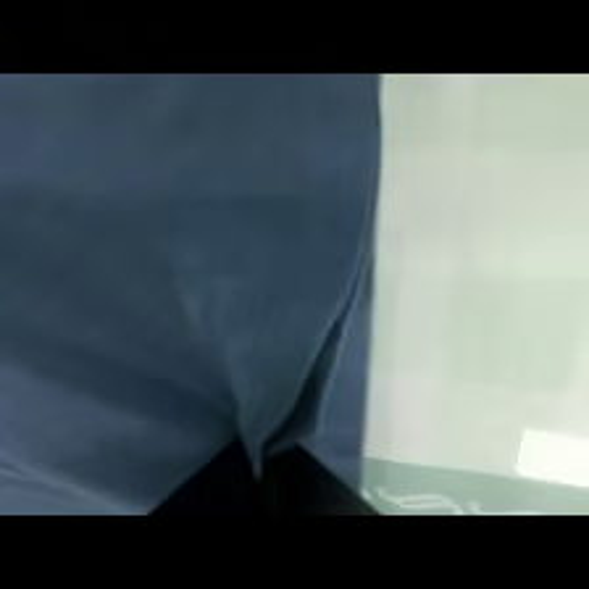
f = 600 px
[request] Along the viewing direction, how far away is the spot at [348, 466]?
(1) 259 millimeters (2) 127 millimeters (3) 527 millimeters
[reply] (1) 259 millimeters
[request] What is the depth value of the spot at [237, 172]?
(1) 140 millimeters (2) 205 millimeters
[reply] (2) 205 millimeters
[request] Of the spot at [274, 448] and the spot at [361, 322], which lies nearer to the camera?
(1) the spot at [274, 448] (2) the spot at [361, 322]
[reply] (1) the spot at [274, 448]
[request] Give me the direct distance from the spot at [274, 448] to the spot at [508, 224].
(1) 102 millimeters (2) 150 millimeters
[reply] (1) 102 millimeters
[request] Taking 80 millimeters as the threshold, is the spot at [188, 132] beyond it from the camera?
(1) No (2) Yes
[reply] (2) Yes
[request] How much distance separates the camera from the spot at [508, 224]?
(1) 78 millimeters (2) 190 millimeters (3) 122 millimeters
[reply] (2) 190 millimeters
